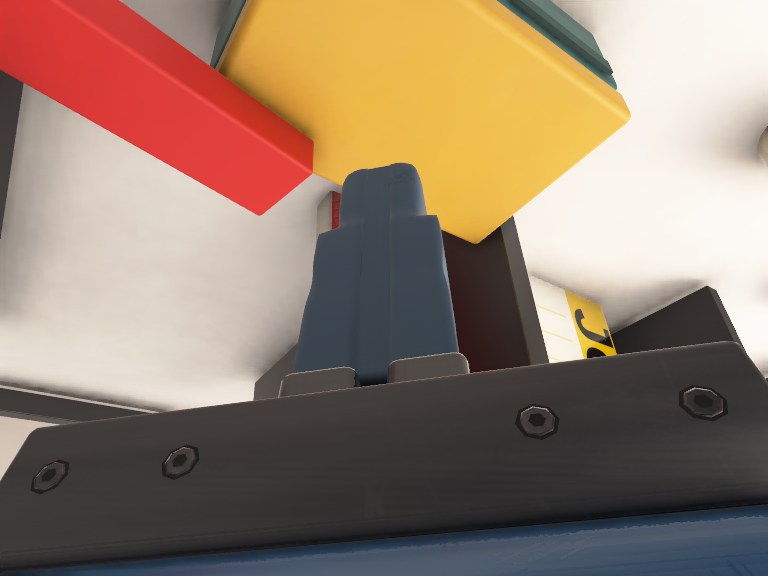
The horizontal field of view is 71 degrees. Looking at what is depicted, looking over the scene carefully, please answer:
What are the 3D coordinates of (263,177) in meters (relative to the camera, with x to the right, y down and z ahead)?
(-0.053, -0.048, 0.235)

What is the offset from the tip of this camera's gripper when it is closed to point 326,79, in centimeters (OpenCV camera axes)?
(-2.5, -6.5, 7.1)

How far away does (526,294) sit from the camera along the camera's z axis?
299mm

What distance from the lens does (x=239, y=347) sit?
556 mm

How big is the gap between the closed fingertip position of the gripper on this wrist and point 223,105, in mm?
98

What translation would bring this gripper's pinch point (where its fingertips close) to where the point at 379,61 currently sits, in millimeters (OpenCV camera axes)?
(-3, -70, 66)

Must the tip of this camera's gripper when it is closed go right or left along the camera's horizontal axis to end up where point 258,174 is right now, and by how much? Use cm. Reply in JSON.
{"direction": "left", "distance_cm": 5.6}

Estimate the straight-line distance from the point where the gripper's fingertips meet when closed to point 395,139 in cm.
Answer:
11.0

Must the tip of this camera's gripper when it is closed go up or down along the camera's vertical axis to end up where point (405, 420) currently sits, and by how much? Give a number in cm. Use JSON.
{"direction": "down", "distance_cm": 3.8}

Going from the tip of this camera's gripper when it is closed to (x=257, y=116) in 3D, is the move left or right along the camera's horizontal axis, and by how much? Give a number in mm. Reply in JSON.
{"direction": "left", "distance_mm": 54}

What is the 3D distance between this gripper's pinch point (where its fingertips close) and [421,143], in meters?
0.113

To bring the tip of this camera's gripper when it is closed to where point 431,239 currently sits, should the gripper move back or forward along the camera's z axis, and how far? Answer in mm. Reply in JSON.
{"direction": "back", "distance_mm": 42}

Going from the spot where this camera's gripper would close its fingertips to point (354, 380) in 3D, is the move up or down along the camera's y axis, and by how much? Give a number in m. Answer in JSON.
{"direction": "down", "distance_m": 0.036}

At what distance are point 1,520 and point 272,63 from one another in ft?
0.633

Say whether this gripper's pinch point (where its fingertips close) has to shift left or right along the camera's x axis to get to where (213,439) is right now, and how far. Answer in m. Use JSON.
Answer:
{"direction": "left", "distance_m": 0.023}

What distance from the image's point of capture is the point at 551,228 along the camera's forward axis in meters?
0.421

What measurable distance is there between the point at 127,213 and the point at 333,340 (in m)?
0.348

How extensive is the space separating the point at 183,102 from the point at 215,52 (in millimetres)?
68

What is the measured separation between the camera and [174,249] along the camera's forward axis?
421mm

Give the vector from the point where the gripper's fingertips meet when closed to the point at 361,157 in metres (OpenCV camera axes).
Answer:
(-0.012, -0.041, 0.107)
